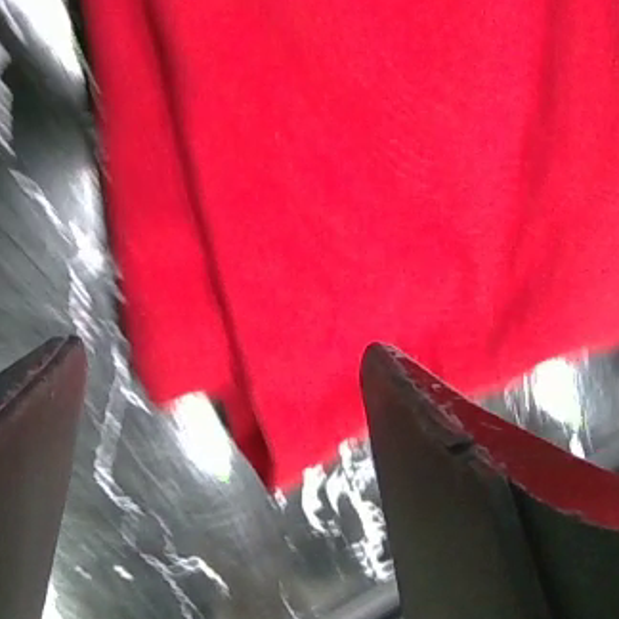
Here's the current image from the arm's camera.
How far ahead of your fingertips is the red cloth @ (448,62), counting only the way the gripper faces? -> About 8.4 cm.
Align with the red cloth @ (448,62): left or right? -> Right.
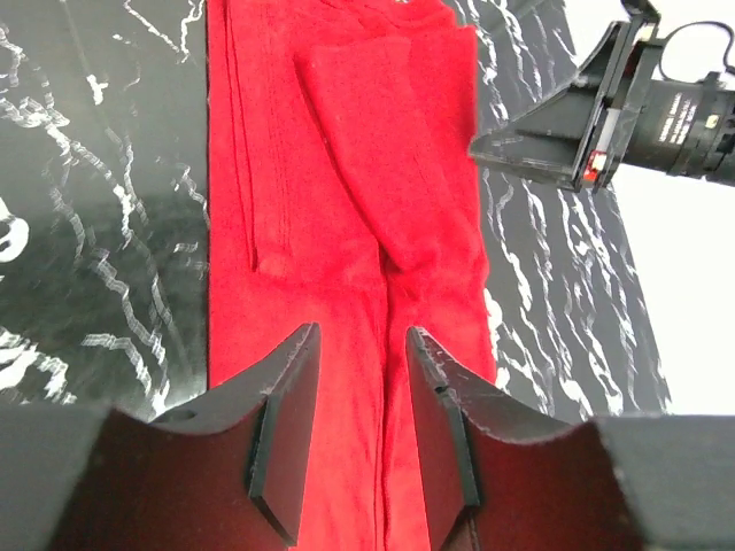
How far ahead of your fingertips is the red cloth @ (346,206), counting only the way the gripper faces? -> About 17.0 cm.
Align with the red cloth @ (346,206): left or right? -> Left.
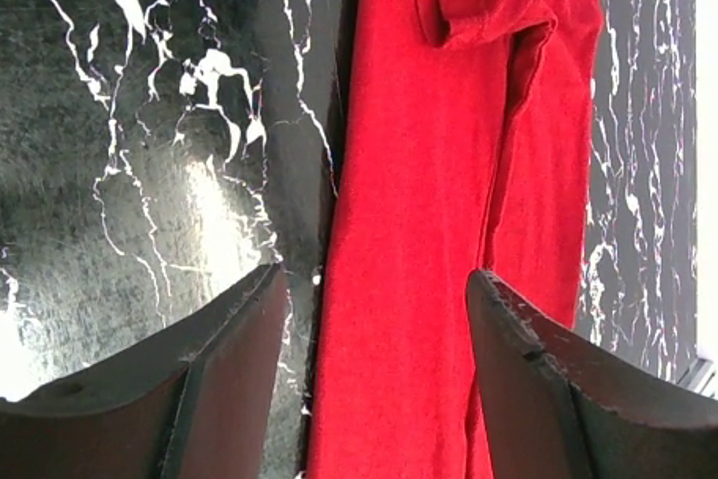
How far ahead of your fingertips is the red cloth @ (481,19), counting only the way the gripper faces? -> About 19.5 cm.
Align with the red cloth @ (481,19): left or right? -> Right.
